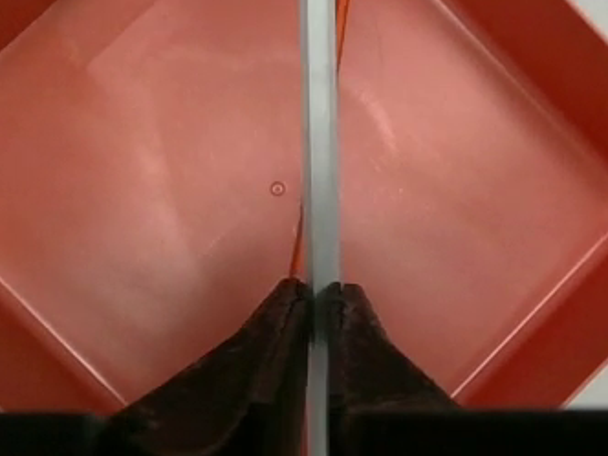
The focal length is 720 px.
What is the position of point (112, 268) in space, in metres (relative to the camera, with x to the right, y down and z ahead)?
(-0.063, 0.013, 0.240)

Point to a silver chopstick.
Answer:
[317, 46]

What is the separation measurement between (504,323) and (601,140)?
2.75 inches

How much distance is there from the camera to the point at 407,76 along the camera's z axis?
0.244 meters

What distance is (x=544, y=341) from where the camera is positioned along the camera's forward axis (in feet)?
0.753

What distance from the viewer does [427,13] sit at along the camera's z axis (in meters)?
0.244

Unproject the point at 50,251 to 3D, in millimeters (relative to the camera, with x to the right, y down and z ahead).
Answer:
(-83, 8, 240)

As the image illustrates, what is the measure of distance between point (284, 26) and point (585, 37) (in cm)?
9.8

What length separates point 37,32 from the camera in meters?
0.239

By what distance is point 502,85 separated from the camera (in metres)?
0.244

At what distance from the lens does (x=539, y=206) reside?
24.5cm

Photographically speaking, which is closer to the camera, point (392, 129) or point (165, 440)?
point (165, 440)

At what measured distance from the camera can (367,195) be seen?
243mm

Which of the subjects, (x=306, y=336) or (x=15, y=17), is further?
(x=15, y=17)

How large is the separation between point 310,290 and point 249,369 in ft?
0.140

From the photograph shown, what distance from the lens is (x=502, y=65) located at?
0.799 ft

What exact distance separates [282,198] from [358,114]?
38 mm

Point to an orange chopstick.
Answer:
(343,0)

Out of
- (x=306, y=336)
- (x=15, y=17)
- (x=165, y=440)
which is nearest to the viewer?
(x=165, y=440)
